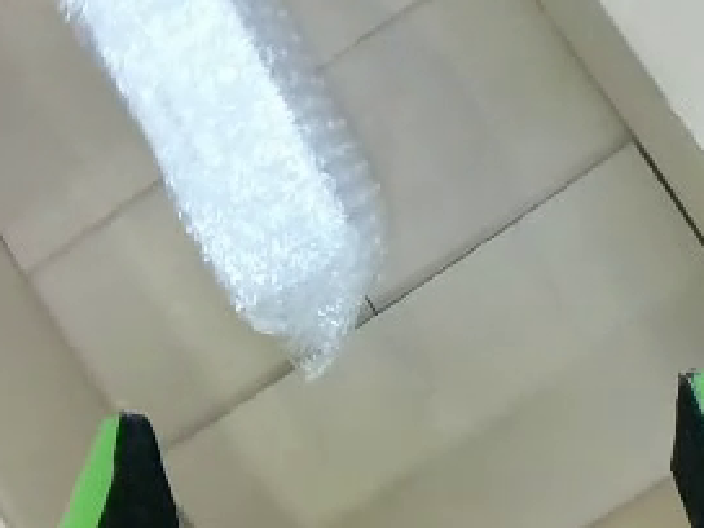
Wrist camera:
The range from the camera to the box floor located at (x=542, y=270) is 14.0 in.
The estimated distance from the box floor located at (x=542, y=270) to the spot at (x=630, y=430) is 3.0 in.
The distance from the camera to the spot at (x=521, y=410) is 14.4 in.
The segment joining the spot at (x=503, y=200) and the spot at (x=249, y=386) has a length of 5.1 in.
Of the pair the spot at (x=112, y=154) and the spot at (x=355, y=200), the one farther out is the spot at (x=112, y=154).
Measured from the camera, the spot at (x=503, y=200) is 14.1 in away.
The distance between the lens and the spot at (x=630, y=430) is 14.2 in.
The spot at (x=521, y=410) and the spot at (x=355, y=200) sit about 4.7 in from each other.
